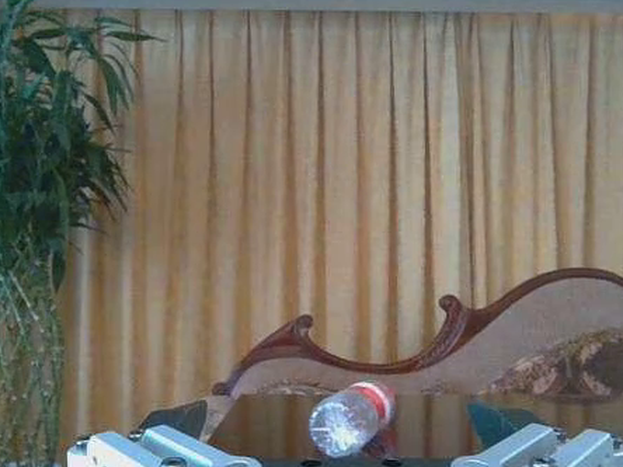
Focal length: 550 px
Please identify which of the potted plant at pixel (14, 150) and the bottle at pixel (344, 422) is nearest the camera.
bottle
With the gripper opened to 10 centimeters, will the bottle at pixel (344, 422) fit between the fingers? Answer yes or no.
yes
